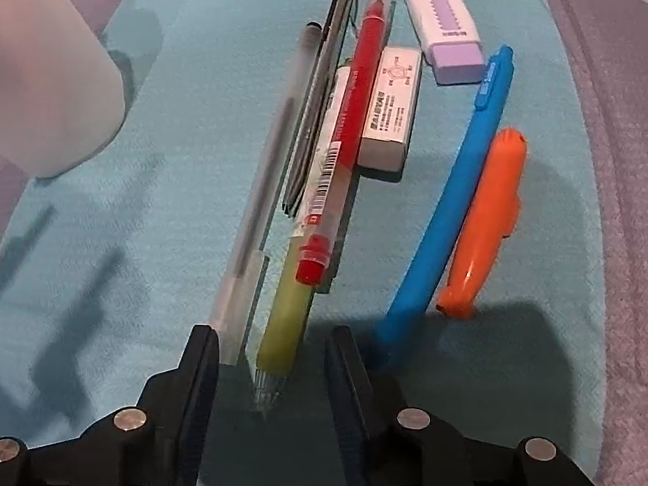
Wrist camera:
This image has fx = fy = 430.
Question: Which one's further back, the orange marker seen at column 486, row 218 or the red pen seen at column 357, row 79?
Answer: red pen

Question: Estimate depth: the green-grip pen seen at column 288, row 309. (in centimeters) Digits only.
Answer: 12.5

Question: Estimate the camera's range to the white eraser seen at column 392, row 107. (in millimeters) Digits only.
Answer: 143

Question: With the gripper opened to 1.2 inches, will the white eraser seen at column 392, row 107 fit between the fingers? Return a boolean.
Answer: true

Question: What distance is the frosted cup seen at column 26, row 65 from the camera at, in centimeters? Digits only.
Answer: 13.4

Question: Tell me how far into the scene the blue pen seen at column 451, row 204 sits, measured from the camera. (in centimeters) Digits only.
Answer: 12.7

